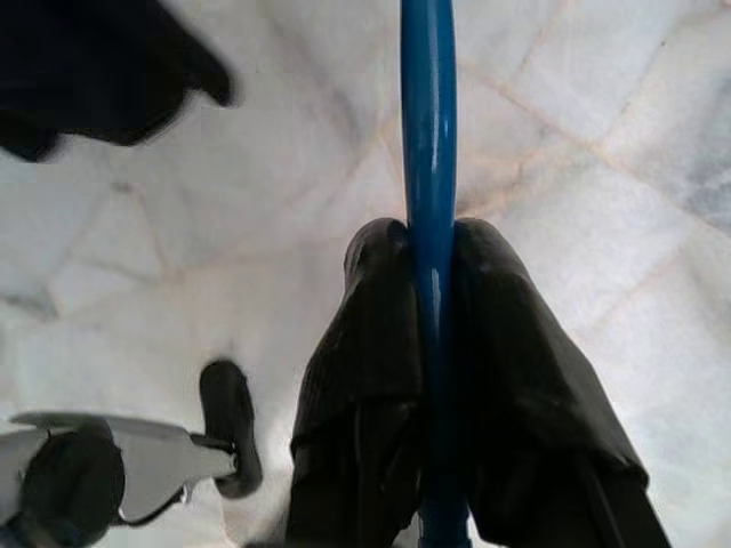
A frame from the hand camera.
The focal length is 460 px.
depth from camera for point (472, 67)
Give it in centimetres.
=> 62.8 centimetres
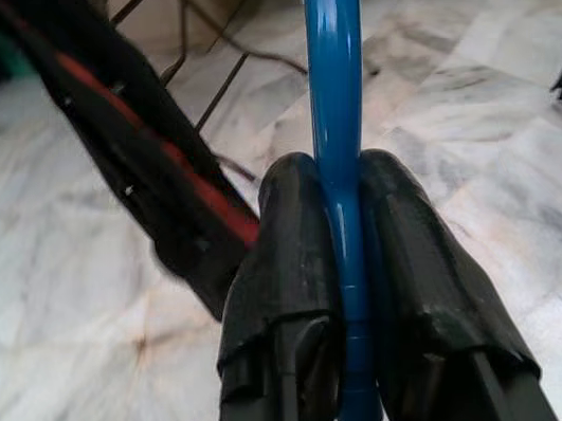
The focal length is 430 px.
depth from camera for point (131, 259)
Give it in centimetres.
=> 112.3 centimetres
